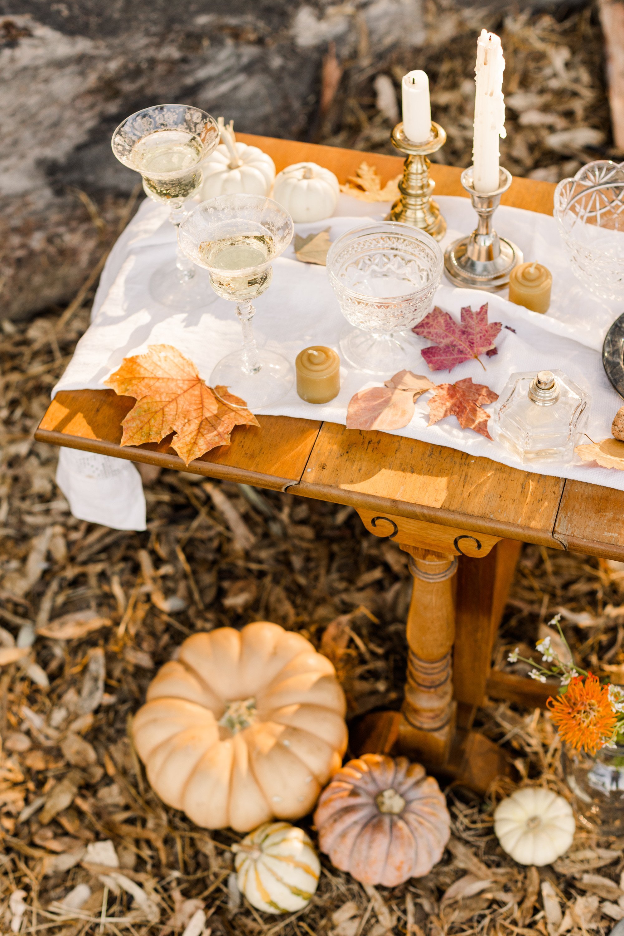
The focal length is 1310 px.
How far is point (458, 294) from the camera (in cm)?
93.2
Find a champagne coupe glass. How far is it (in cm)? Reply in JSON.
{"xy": [241, 281], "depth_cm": 88.0}
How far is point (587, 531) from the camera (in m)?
0.826
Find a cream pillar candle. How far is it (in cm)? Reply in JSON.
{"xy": [487, 113], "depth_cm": 87.5}
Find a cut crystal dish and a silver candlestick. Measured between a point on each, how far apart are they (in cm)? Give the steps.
Cut crystal dish: at (384, 292), depth ~ 92.5 cm
Silver candlestick: at (483, 243), depth ~ 94.7 cm
Difference across the image ~ 8.2 cm
Depth difference = 94.7 - 92.5 = 2.2 cm
Total distance = sqrt(difference across the image**2 + depth difference**2) = sqrt(8.2**2 + 2.2**2) = 8.5 cm
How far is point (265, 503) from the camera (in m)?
1.355
